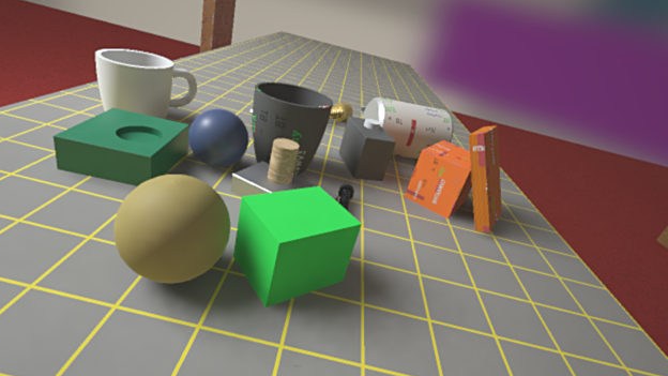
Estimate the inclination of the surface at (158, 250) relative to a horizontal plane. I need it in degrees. 76
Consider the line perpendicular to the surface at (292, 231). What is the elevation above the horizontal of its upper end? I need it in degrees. 90
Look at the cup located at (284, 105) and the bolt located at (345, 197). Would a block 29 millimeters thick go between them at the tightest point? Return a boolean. true
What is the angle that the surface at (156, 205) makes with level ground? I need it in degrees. 36
